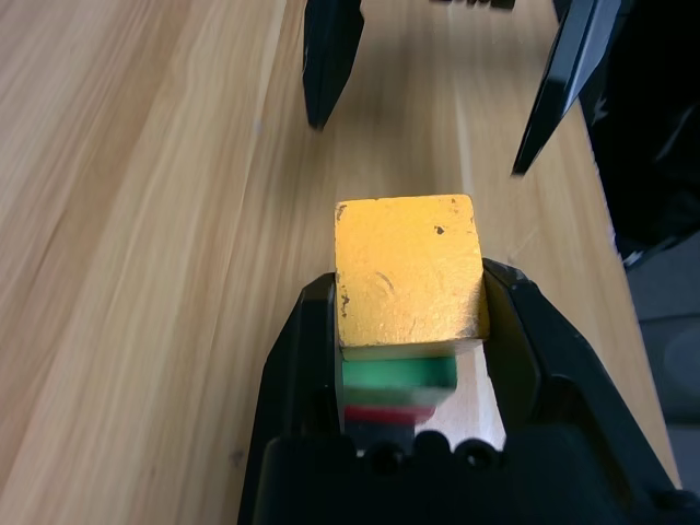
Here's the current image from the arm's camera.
Compared to the spot at pixel column 574, row 372, how much farther from the lens is the spot at pixel column 114, row 213?
[1] 17.8 centimeters
[2] 10.2 centimeters

[1] 17.8 centimeters

How far is the spot at pixel column 505, row 331 from me, looking through this camera?
[1] 10.1 centimeters
[2] 4.8 centimeters
[3] 1.1 centimeters
[4] 2.3 centimeters

[1] 10.1 centimeters

Quick one: depth of the spot at pixel column 476, row 393?
[1] 97.5 centimeters
[2] 22.3 centimeters
[3] 46.7 centimeters
[4] 10.7 centimeters

[2] 22.3 centimeters

